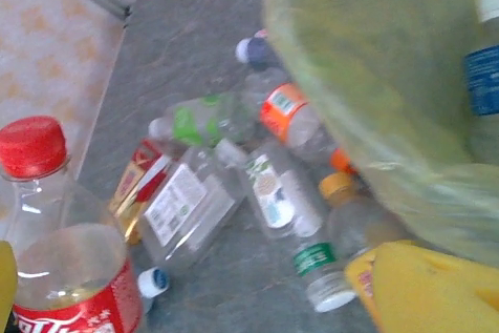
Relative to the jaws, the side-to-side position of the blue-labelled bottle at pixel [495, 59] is 206 mm right.
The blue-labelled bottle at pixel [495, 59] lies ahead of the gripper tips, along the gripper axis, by 195 mm.
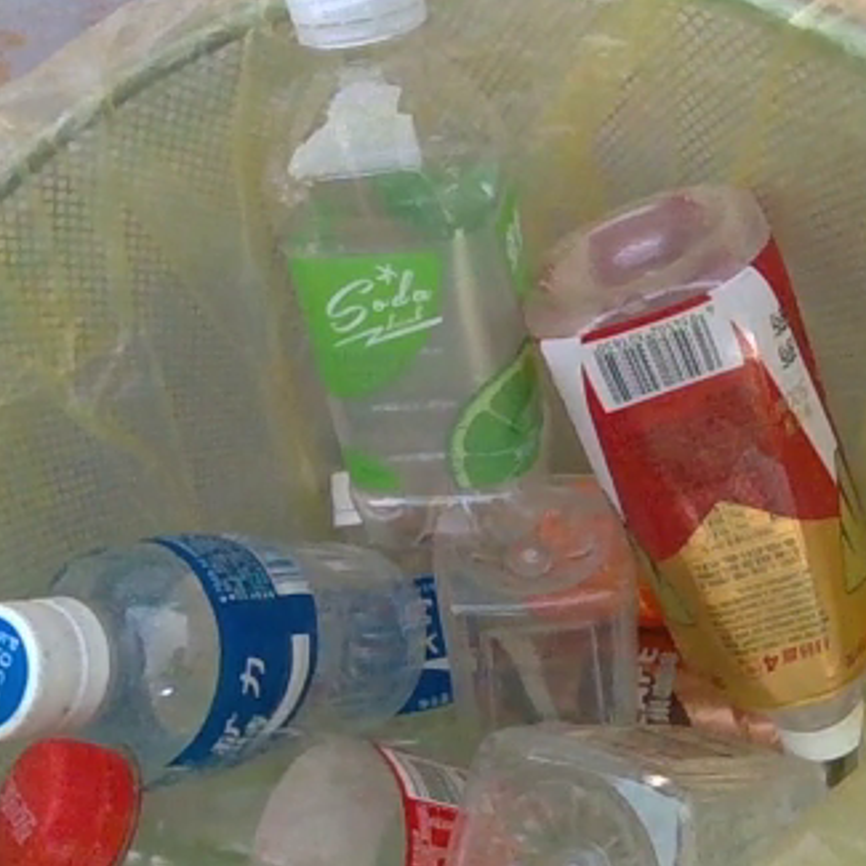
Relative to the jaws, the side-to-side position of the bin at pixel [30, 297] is 117 mm left.
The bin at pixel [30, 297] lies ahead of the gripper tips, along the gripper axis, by 179 mm.
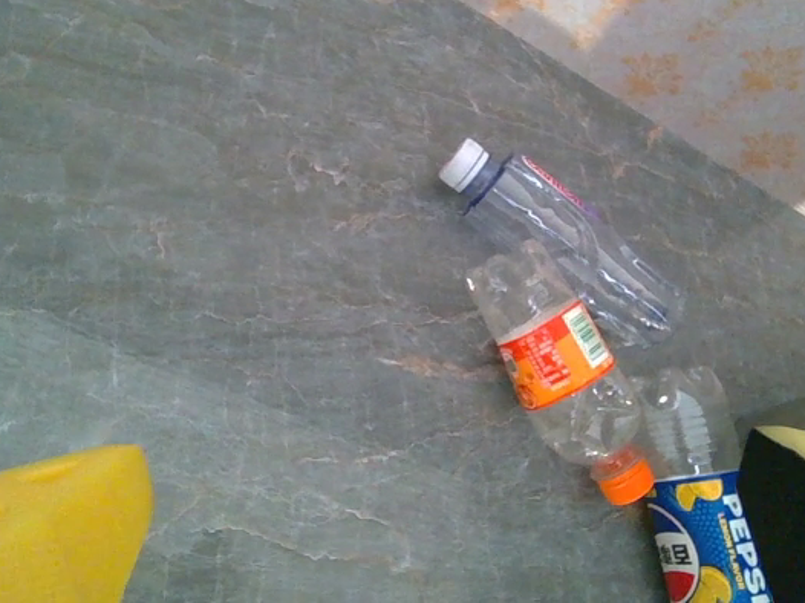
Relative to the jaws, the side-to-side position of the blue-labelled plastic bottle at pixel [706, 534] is 145 mm right.
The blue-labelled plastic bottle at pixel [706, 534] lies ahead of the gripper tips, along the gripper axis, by 155 mm.
